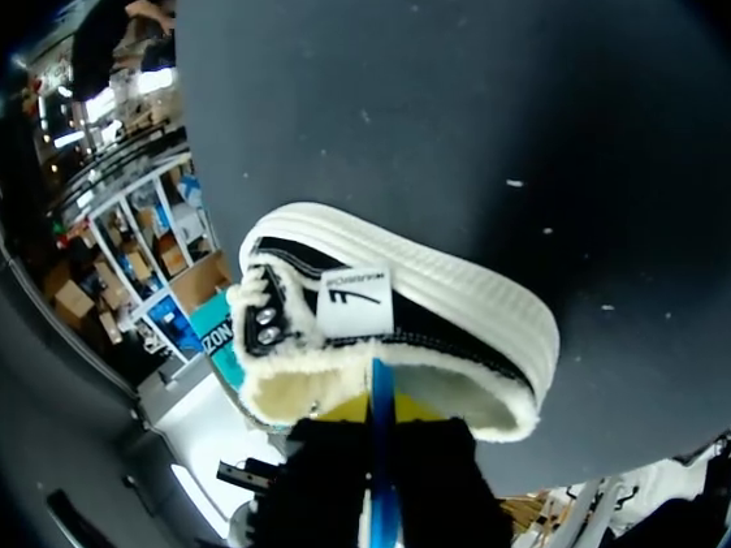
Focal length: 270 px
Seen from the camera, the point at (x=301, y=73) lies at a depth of 0.13 m.
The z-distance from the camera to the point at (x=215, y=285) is 2.20 m.
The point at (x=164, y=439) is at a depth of 2.60 m.
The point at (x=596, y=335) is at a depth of 0.09 m.
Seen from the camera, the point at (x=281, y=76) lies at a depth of 0.14 m.
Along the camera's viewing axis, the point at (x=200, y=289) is 2.16 m out.
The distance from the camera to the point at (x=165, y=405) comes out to 2.80 m.
